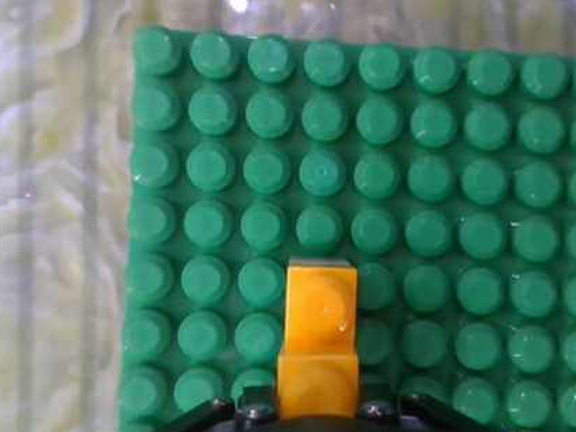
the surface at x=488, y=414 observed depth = 13.9 in.
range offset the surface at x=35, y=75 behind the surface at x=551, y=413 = 2.2 in.
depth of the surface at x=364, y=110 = 14.0 in.
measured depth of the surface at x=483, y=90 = 14.0 in.
